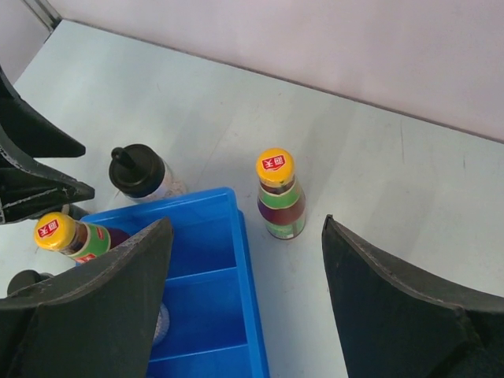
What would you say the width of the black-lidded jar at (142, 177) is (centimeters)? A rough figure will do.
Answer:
6 cm
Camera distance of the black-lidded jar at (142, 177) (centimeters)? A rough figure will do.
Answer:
39 cm
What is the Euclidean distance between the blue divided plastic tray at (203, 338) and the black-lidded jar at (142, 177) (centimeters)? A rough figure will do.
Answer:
21 cm
